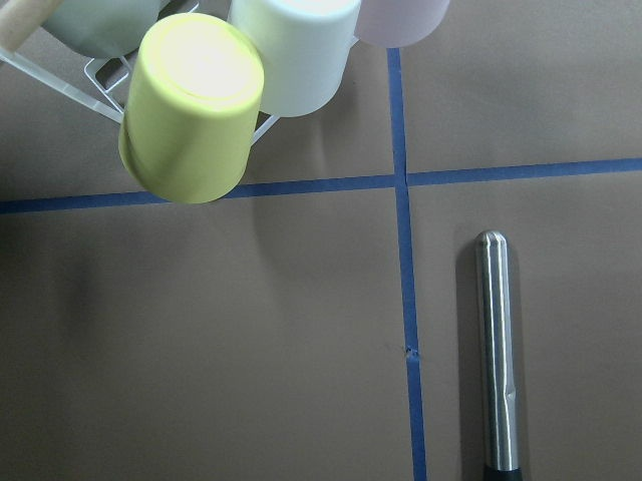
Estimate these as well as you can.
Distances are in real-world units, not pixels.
Length of the straight line joining pixel x=575, y=342 and pixel x=291, y=223? -> Around 23.4 centimetres, point to point.
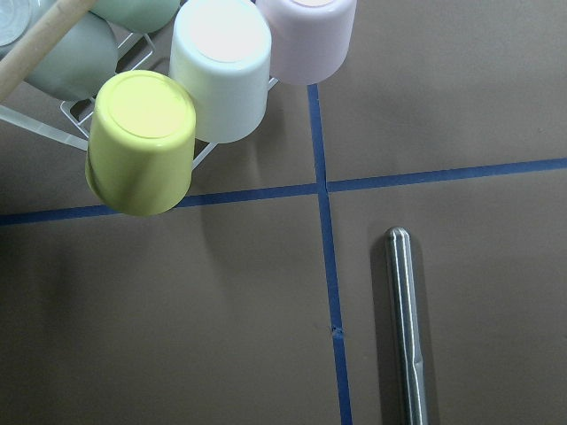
Length of the straight line joining pixel x=521, y=277 and pixel x=435, y=50? -> Around 22.4 centimetres, point to point.
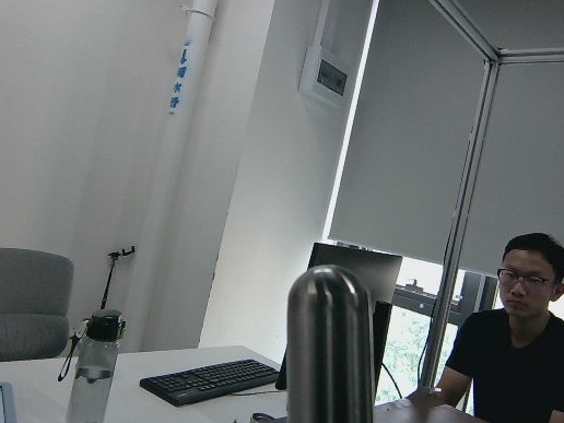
Length of the straight line joining pixel x=46, y=249 and pixel x=485, y=348? -> Around 205.8 centimetres, point to point.
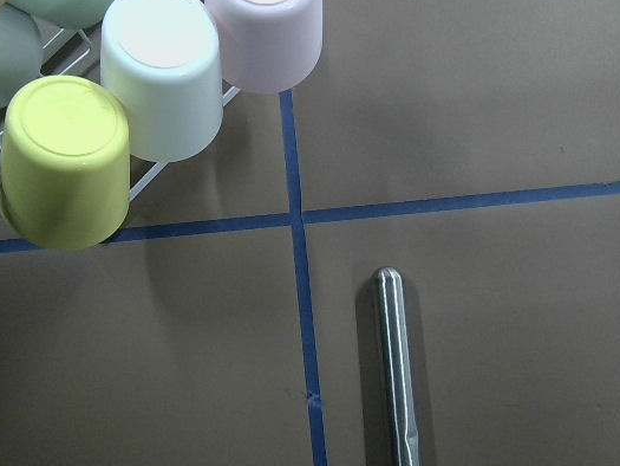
Length of the straight line joining pixel x=354, y=279 and pixel x=438, y=76? -> Around 16.9 centimetres, point to point.
